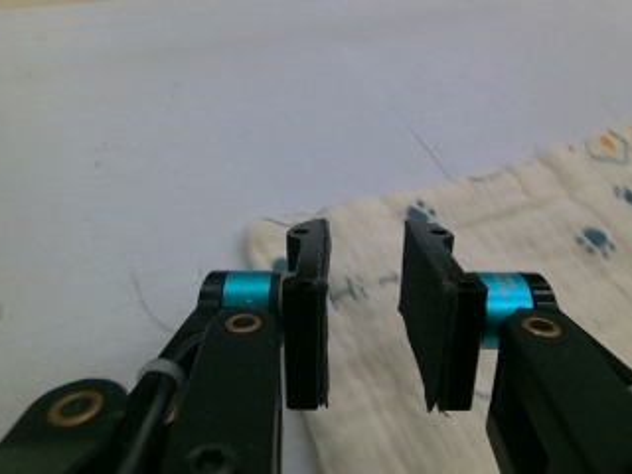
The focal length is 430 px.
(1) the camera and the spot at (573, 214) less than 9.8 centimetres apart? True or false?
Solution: False
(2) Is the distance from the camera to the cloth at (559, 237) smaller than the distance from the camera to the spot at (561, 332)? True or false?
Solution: False
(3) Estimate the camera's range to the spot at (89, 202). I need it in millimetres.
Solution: Somewhere near 174 millimetres.
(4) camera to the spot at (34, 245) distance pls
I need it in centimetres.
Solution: Its depth is about 16 centimetres.
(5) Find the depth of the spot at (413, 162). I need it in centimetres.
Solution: Roughly 21 centimetres from the viewpoint.
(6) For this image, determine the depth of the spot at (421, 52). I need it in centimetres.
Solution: It's about 27 centimetres away.
